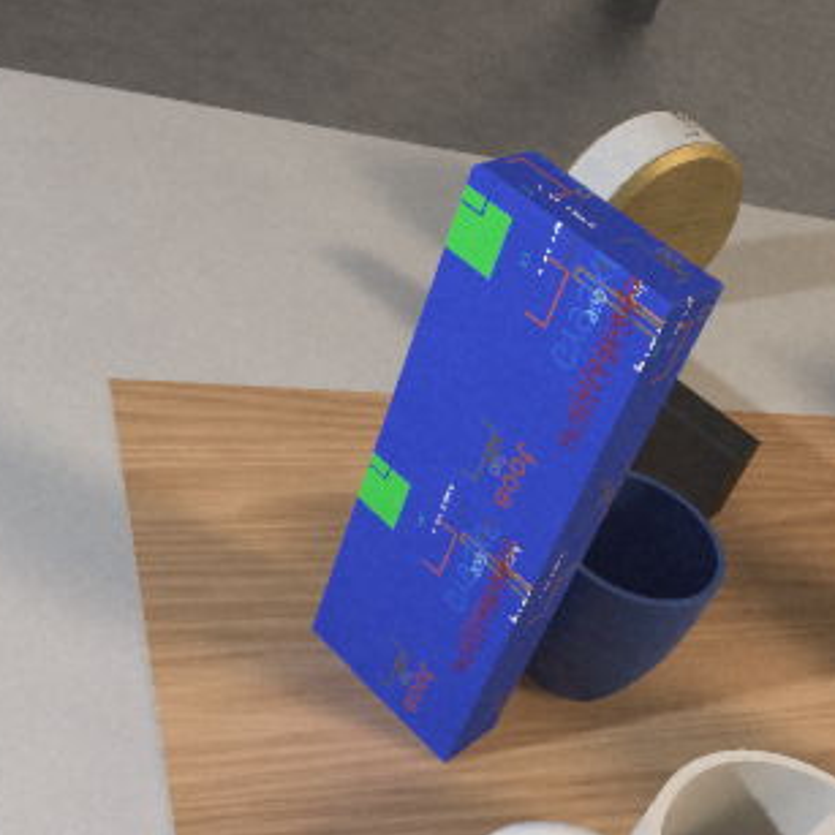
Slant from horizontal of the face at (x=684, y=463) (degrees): 90
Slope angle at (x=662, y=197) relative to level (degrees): 90
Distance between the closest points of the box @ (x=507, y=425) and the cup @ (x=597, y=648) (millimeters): 14
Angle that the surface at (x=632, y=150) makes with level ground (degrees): 39
